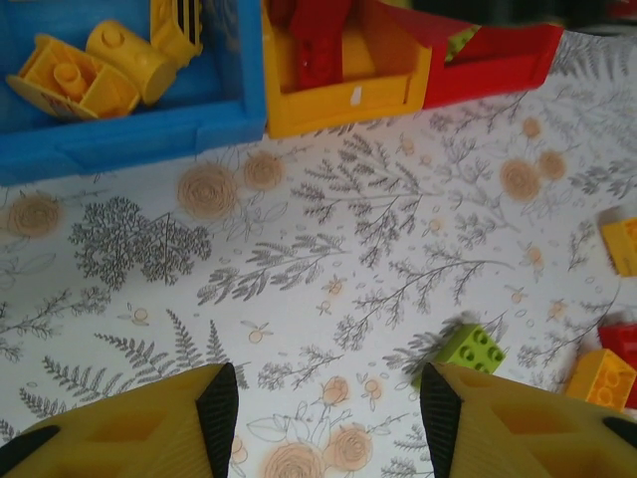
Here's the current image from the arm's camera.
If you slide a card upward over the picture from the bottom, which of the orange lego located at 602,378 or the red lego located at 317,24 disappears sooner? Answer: the orange lego
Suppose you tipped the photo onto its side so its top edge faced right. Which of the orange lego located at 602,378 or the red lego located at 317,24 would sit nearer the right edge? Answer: the red lego
